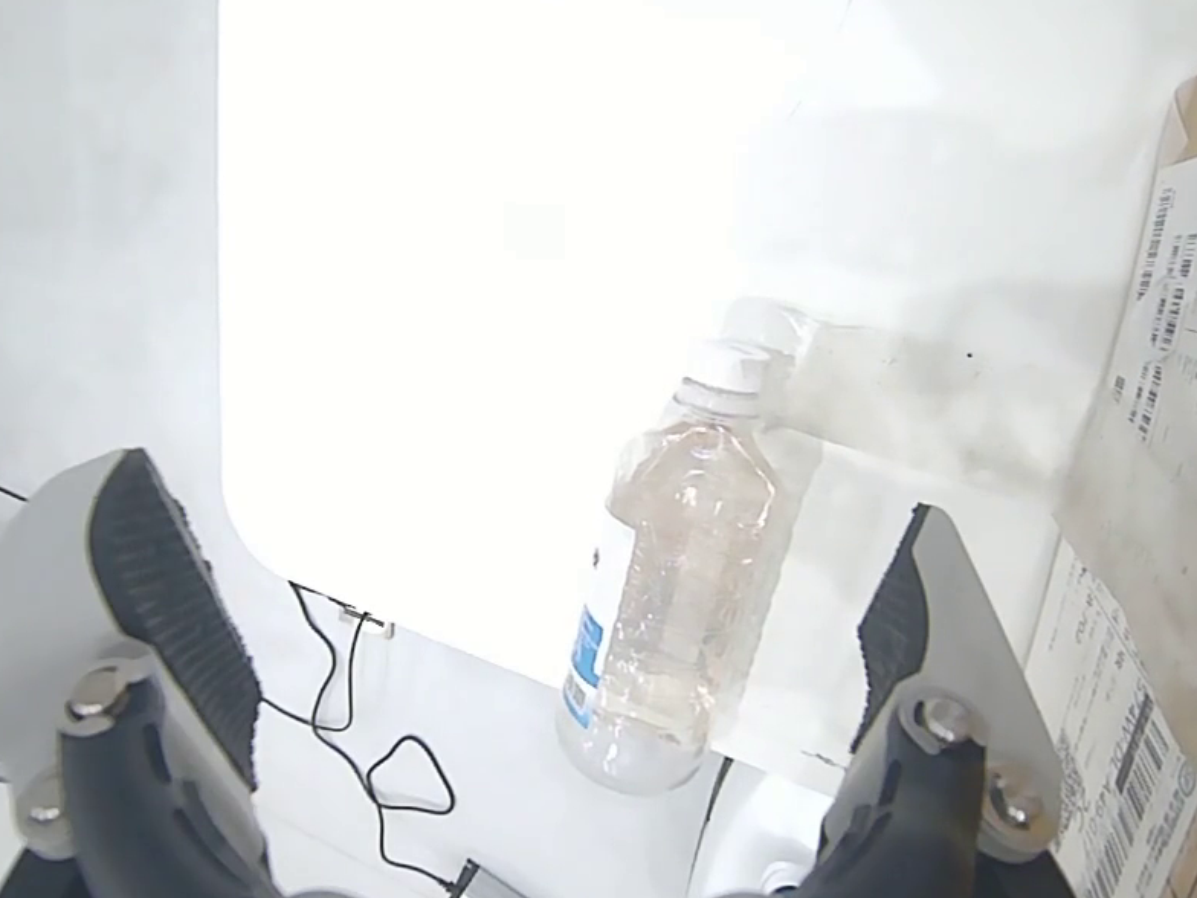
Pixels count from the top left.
The image puts the bottle at a depth of 0.281 m.
The image puts the label located at (616, 539) at a depth of 0.270 m.
The Euclidean distance from the label located at (616, 539) to the bottle located at (669, 629) measures 0.043 m.
The estimate for the length of the bottle is 0.183 m.
